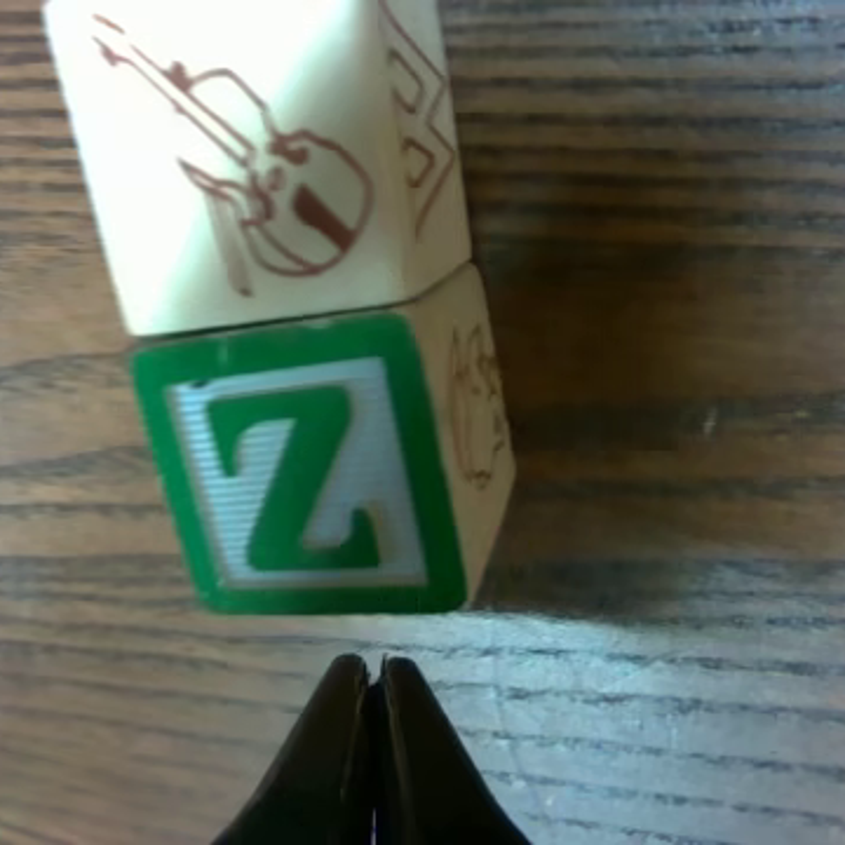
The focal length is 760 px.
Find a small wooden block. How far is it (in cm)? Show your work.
Position in the image: (327, 423)
Endpoints: (306, 323), (378, 612)
Size in pixels = √((378 - 306)² + (612 - 323)²) = 298 px
Actual size ≈ 3.0 cm
Distance = focal length · actual size / size in pixels = 760 · 3.0 / 298 = 7.7 cm
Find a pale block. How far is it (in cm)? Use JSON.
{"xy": [266, 118], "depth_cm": 6.4}
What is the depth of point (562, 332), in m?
0.092
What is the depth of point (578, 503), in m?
0.098
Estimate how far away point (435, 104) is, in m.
0.078
